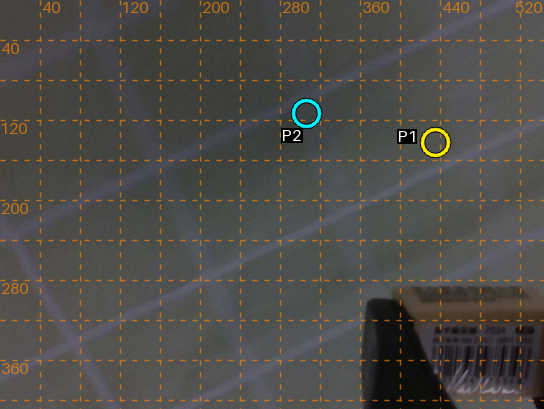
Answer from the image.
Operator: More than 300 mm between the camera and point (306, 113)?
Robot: no
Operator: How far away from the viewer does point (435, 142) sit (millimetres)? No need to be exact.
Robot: 187 mm
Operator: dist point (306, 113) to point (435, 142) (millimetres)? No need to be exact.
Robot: 49 mm
